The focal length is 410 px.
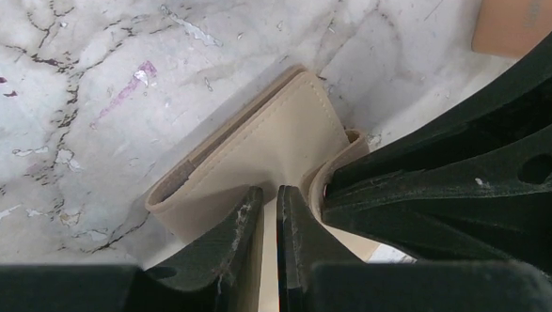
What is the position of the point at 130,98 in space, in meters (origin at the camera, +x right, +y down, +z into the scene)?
(-0.045, -0.018, 0.128)

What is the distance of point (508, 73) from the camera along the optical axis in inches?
4.78

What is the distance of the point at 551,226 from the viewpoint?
122 mm

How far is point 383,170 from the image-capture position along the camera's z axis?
15.0 cm

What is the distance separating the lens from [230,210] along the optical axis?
149 mm

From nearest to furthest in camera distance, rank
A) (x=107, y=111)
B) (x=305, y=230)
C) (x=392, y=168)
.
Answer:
(x=305, y=230)
(x=107, y=111)
(x=392, y=168)

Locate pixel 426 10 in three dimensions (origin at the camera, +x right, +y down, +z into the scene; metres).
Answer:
(0.073, -0.070, 0.191)

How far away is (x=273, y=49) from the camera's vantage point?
0.15m

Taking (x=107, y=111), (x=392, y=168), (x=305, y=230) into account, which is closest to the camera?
(x=305, y=230)

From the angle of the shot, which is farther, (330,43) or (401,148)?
(330,43)

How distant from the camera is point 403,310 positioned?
1.25 inches

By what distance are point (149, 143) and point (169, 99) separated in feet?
0.05

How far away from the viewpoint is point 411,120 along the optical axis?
0.702 feet

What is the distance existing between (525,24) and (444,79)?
47 millimetres

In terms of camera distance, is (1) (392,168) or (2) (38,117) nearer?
(2) (38,117)

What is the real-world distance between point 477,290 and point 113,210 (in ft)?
0.42

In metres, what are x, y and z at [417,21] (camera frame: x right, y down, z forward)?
(0.068, -0.065, 0.190)

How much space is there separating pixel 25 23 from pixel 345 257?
0.325 feet

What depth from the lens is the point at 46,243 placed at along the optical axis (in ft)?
0.42

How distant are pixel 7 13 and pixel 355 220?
12.4 cm

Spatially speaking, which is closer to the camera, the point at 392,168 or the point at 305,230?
the point at 305,230

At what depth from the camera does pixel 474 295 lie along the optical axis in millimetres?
32

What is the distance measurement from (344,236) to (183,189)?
0.276ft
